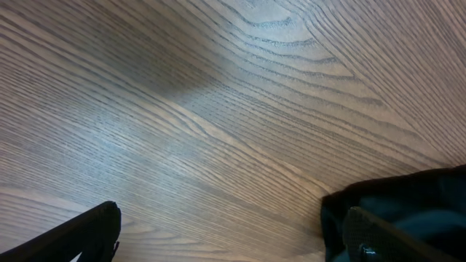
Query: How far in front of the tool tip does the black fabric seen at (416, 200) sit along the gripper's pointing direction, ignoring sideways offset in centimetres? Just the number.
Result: 16.9
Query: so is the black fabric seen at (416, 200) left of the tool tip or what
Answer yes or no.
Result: No.
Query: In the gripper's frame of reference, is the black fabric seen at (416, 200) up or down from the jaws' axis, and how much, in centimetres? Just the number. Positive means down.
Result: 14.7
